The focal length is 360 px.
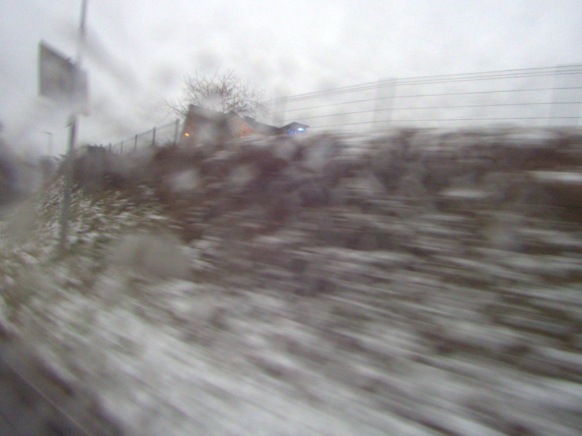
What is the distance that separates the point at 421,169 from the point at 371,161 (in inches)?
25.2

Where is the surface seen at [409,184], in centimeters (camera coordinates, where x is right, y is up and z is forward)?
(140, 38, 430)

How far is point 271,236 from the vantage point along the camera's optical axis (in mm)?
4467

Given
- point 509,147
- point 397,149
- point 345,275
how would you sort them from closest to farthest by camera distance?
point 345,275 → point 509,147 → point 397,149

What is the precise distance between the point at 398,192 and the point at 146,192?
572cm

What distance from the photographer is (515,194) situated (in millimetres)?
3624

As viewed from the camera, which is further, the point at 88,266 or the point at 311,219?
the point at 88,266

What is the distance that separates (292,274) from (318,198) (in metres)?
1.25

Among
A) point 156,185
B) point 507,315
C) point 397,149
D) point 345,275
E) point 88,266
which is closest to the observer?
point 507,315

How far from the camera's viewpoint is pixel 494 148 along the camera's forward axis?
4.17 metres

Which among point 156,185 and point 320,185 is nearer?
point 320,185

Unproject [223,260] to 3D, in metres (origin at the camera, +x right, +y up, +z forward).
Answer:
(-0.85, -0.51, 4.47)

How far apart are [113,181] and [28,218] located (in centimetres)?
498

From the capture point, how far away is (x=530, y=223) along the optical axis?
3.40 metres

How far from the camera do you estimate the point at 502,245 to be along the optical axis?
10.9 ft

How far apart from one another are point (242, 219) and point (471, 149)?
296 cm

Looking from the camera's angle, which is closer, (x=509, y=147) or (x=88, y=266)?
(x=509, y=147)

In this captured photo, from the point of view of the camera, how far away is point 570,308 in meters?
2.73

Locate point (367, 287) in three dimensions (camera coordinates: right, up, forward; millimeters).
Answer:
(717, -629, 3386)

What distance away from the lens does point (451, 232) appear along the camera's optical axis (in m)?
3.53

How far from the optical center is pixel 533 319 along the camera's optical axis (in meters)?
2.75

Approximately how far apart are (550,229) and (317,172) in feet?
8.94

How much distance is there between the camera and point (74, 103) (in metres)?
6.57
